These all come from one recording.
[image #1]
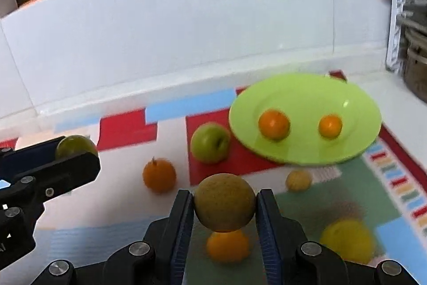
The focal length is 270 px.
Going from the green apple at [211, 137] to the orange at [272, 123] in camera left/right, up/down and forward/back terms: 7.6 cm to the right, 1.6 cm up and 1.6 cm forward.
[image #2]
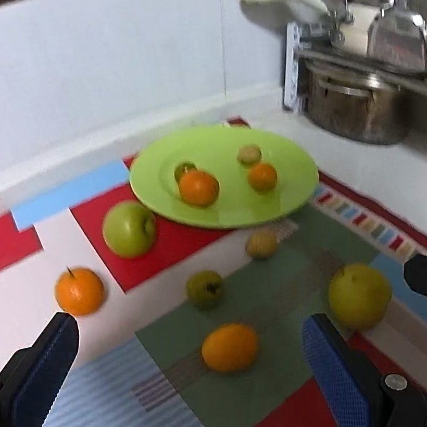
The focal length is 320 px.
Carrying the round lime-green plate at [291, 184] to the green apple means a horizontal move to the left in the frame.
